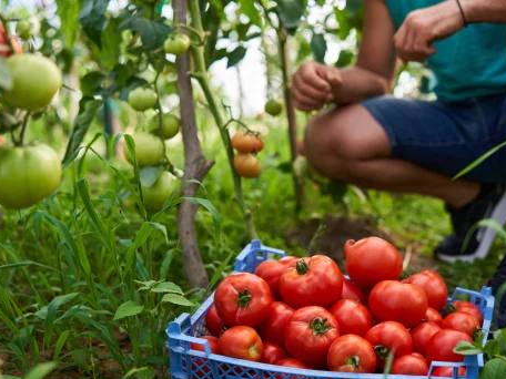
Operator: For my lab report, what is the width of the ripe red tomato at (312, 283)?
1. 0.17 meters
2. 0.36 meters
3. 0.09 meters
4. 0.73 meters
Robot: 3. 0.09 meters
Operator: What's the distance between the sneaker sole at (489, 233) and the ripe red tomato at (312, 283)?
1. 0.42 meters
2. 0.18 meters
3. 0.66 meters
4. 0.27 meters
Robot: 3. 0.66 meters
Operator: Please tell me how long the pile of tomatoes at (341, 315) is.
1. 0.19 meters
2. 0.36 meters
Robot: 2. 0.36 meters
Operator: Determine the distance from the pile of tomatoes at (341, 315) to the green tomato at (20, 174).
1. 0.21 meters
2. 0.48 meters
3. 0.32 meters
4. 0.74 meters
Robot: 2. 0.48 meters
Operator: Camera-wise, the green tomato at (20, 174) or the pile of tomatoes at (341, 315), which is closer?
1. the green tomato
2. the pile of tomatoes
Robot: 1. the green tomato
